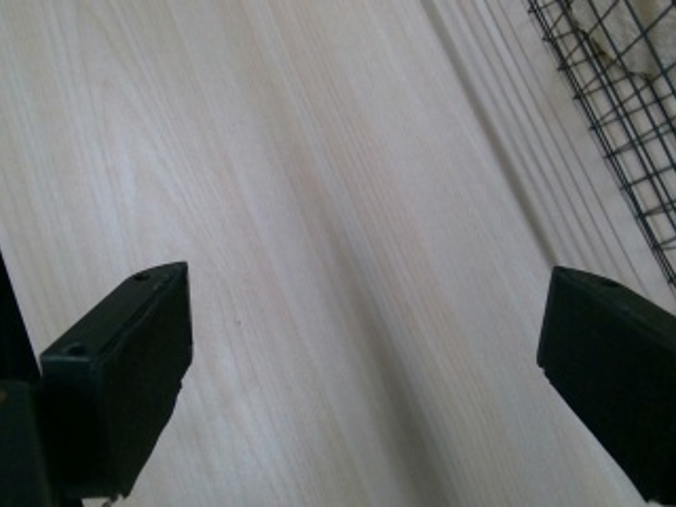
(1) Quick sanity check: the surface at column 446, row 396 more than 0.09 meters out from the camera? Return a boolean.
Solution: True
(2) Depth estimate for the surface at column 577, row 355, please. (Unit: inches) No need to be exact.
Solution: 3 inches
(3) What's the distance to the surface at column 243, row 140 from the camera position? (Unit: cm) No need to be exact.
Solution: 19 centimeters
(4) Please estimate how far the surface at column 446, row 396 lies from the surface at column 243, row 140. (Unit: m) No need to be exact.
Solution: 0.13 meters
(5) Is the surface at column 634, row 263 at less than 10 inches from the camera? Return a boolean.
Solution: True
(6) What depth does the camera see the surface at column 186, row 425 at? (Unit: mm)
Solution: 180 millimeters
